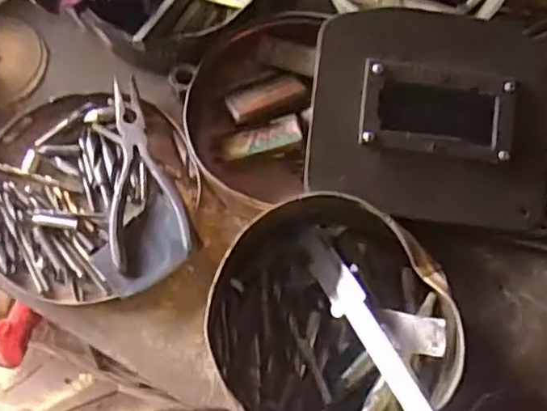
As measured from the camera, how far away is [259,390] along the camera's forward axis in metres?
0.508

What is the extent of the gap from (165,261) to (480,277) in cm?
26.7

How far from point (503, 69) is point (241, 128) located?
0.751ft

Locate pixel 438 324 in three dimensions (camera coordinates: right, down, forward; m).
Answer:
(0.122, 0.088, 0.480)

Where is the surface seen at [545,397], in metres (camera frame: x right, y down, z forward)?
(0.218, 0.154, 0.523)

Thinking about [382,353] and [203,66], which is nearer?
[382,353]

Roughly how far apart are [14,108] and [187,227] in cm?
21.0

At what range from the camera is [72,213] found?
570mm

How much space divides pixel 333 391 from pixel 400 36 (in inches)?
11.73

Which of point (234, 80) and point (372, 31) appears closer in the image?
point (372, 31)

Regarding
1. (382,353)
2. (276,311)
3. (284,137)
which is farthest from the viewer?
(284,137)

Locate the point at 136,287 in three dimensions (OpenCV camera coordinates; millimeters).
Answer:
(-117, 70, 539)

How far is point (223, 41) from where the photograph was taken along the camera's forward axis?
594 millimetres

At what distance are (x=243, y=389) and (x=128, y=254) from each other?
151mm

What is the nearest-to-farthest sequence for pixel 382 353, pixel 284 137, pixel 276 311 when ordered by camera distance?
pixel 382 353
pixel 276 311
pixel 284 137

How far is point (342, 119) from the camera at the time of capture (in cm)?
53.3

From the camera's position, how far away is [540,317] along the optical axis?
21.66 inches

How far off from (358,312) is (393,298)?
5.7 centimetres

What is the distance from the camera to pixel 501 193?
54.7cm

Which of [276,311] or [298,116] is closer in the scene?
[276,311]

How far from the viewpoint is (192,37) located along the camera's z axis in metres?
0.593

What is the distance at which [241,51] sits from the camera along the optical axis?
1.964 ft

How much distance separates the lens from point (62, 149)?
0.586 meters
